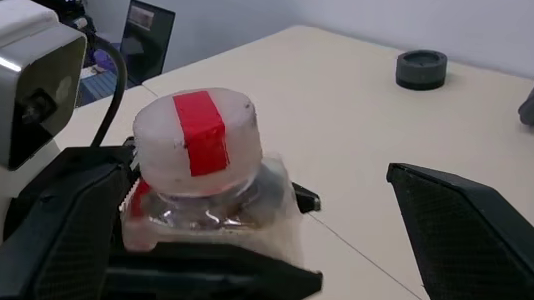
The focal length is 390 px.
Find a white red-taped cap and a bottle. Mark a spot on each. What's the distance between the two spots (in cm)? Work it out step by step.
White red-taped cap: pixel (198, 146), depth ≈ 10.5 cm
Bottle: pixel (209, 188), depth ≈ 11.0 cm
Difference in the image plane ≈ 1.2 cm
Depth difference = 11.0 - 10.5 = 0.5 cm
Distance = sqrt(difference in the image plane^2 + depth difference^2) = sqrt(1.2^2 + 0.5^2) = 1.3 cm
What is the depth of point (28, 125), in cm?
12.2
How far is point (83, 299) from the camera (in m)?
0.073
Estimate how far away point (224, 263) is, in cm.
11.1
